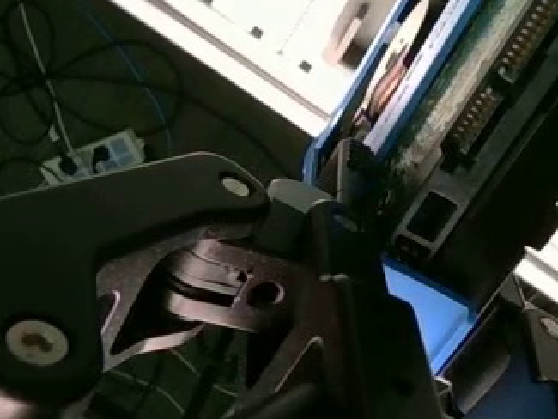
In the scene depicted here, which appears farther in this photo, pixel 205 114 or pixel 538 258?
pixel 205 114

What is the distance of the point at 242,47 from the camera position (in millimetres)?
487

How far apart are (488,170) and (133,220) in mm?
63

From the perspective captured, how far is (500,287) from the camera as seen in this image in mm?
131

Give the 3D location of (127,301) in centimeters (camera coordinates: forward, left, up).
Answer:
(9.9, 2.1, -1.3)

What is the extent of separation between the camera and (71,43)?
1433mm

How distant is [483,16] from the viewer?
13.5 centimetres

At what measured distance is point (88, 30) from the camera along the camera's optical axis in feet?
4.65

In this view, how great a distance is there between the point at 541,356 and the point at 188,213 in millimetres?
64

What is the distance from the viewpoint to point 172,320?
0.11m

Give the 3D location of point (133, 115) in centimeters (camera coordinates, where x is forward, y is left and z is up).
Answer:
(147.3, 30.2, 19.4)

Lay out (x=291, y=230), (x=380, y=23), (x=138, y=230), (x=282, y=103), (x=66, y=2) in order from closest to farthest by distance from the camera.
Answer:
(x=138, y=230), (x=291, y=230), (x=380, y=23), (x=282, y=103), (x=66, y=2)

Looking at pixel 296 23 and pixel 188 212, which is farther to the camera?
pixel 296 23

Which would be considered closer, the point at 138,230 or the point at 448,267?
the point at 138,230

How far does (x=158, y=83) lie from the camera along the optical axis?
4.703 feet

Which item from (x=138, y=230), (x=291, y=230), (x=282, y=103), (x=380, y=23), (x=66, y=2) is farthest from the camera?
(x=66, y=2)

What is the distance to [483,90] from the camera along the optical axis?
0.388 feet

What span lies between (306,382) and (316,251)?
2.3cm

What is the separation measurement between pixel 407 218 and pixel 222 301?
38 mm

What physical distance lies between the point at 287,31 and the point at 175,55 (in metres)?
0.97

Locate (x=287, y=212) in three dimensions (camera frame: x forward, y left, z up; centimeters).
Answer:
(12.4, -0.2, -0.1)

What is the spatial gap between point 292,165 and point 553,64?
133.8cm

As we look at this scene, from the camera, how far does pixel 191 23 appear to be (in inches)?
19.16
